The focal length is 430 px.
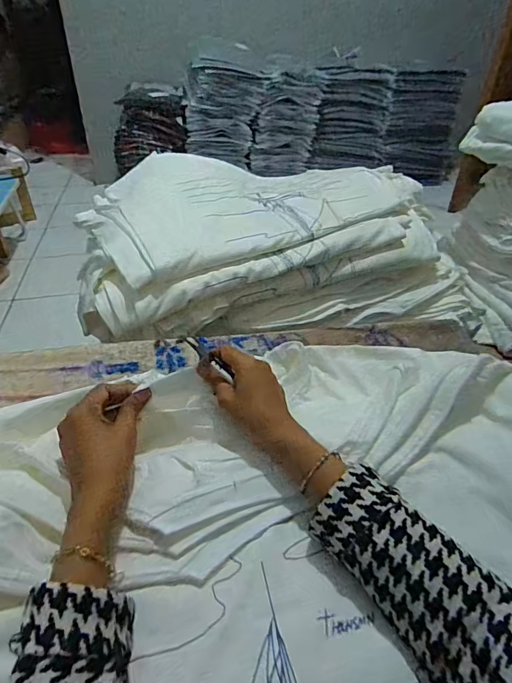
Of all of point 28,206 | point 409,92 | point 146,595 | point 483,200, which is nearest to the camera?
point 146,595

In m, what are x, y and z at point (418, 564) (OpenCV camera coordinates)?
(0.124, 0.170, 0.331)

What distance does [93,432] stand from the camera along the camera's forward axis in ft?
1.282

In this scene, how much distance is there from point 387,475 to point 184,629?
0.229 metres

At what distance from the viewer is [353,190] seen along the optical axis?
2.822 feet

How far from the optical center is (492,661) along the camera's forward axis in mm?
283

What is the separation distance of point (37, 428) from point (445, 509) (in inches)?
15.96

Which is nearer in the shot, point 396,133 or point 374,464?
point 374,464

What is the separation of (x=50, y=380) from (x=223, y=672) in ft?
1.240

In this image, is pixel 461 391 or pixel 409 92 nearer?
pixel 461 391

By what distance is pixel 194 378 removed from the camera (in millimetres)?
485

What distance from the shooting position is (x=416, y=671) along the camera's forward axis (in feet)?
1.079

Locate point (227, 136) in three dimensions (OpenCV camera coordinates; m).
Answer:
(-0.134, -0.955, 2.014)

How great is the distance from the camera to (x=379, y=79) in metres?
2.075

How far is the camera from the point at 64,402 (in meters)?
0.452

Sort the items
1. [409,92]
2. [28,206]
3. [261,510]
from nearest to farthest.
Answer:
[261,510] → [28,206] → [409,92]

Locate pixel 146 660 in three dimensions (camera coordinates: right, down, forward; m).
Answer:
(-0.085, 0.246, 0.335)

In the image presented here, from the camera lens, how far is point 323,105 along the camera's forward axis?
2012 millimetres

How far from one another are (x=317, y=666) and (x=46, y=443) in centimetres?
30.4

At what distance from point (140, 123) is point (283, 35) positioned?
748 millimetres

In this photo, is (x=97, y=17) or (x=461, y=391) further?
(x=97, y=17)

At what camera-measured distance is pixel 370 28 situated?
74.42 inches

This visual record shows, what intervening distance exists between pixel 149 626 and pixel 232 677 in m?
0.076
